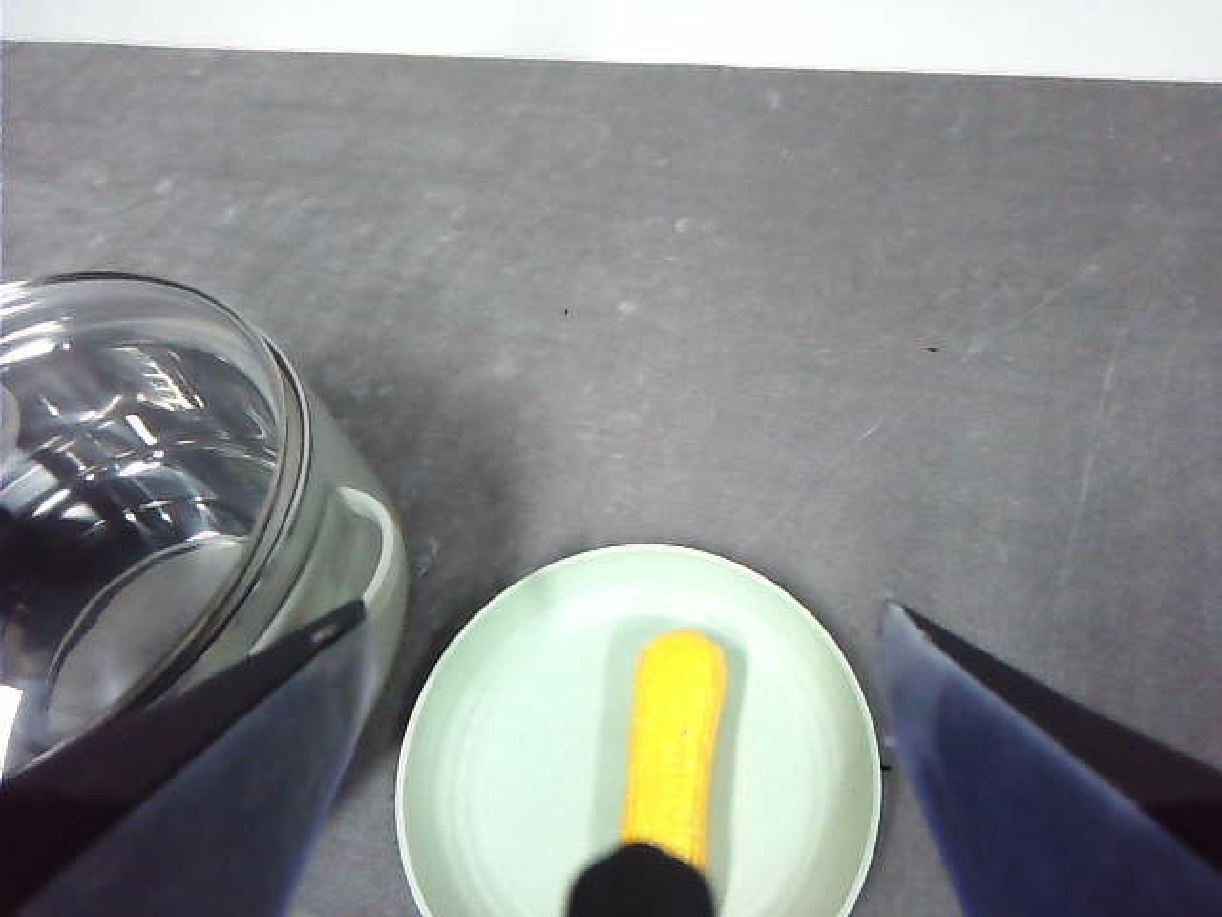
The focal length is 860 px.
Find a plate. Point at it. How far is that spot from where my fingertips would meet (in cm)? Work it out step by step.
Where the fingertips would meet: at (625, 621), depth: about 13.4 cm
Plate: at (516, 767), depth: about 38.3 cm
Ahead = object depth - fingertip depth = 38.3 - 13.4 = 24.9 cm
Right of the fingertips: about -4.9 cm
Down from the fingertips: about 11.2 cm
Distance = sqrt(ahead^2 + right^2 + down^2) = sqrt(24.9^2 + (-4.9)^2 + 11.2^2) = 27.7 cm
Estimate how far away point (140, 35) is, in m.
0.847
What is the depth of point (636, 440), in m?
0.489
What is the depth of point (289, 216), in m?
0.649
